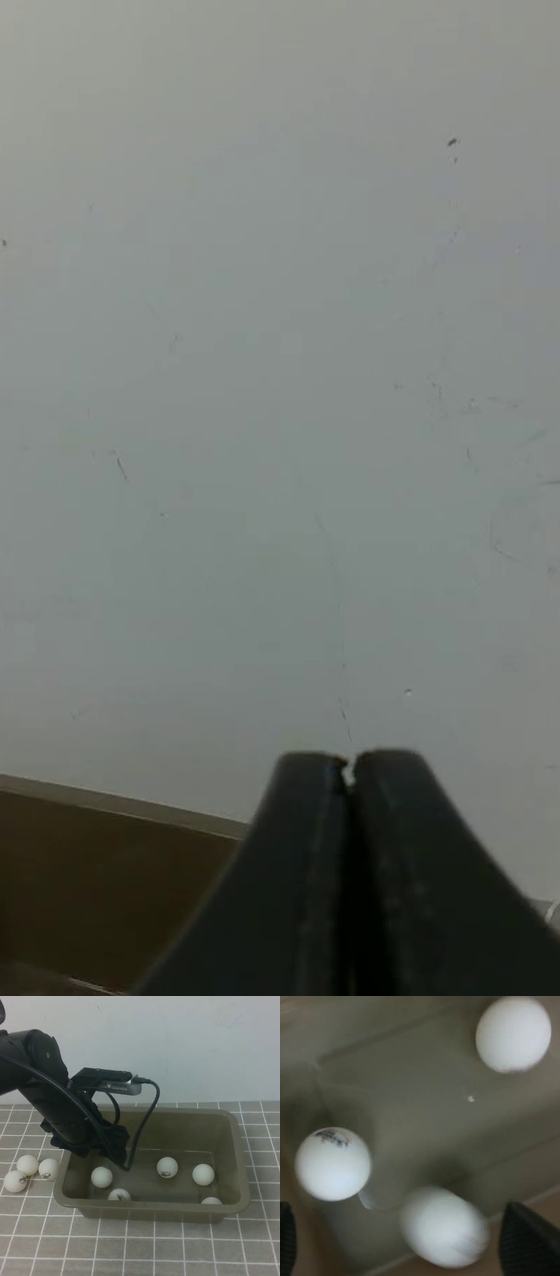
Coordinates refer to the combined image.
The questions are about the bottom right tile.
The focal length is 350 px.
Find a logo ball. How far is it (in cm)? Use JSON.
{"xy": [333, 1163], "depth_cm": 16.9}
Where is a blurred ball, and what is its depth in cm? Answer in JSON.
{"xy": [443, 1227], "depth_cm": 19.6}
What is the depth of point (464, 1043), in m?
0.217
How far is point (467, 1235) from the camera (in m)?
0.195
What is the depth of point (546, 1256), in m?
0.088
